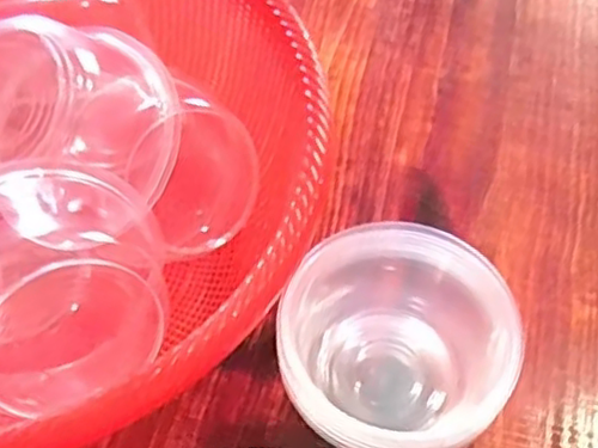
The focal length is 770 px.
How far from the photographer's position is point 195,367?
0.320 metres

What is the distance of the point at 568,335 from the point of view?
1.491 feet

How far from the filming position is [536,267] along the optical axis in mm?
480

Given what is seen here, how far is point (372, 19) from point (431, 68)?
0.216 ft

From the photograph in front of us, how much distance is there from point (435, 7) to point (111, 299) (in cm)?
35.7

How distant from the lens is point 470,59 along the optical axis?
57.6 centimetres

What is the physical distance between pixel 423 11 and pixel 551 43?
0.101m

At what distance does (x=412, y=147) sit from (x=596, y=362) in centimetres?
18.7

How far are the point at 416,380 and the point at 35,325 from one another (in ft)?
0.654

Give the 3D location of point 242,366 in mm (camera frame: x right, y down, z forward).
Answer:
(-33, 82, 442)

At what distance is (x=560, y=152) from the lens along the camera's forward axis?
0.531 m

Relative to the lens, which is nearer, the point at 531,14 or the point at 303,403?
the point at 303,403

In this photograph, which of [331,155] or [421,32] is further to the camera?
[421,32]

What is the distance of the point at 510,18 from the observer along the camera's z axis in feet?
1.969

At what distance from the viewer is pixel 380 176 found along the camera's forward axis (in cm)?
51.9

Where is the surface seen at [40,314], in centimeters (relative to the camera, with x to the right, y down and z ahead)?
(-13.0, 4.6, 38.9)

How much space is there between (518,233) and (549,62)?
15.9 cm

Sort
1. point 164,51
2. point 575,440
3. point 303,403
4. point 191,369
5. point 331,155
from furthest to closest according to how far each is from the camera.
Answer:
1. point 331,155
2. point 164,51
3. point 575,440
4. point 303,403
5. point 191,369

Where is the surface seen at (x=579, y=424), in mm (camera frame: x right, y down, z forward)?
(159, 114, 427)

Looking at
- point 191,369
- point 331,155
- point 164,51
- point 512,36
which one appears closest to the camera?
point 191,369

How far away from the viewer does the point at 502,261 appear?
1.585ft

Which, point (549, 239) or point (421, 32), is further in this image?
point (421, 32)

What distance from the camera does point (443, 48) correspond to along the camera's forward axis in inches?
22.98
